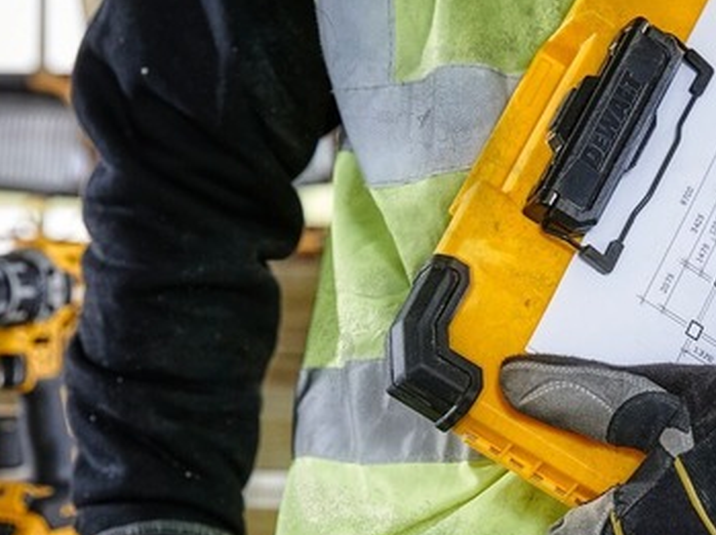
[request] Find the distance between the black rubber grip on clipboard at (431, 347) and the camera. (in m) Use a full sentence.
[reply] From the viewpoint of this photo, the black rubber grip on clipboard at (431, 347) is 0.898 metres away.
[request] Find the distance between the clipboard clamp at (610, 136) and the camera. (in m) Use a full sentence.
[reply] From the viewpoint of this photo, the clipboard clamp at (610, 136) is 0.917 metres away.
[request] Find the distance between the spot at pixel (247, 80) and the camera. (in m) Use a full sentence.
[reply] From the viewpoint of this photo, the spot at pixel (247, 80) is 1.050 metres away.
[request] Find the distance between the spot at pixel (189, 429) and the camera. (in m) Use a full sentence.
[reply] From the viewpoint of this photo, the spot at pixel (189, 429) is 1.098 metres away.
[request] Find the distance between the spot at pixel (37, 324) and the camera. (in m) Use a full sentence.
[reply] From the viewpoint of this photo, the spot at pixel (37, 324) is 1.599 metres away.
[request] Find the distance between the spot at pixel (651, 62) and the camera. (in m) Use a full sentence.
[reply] From the viewpoint of this photo, the spot at pixel (651, 62) is 0.930 metres away.
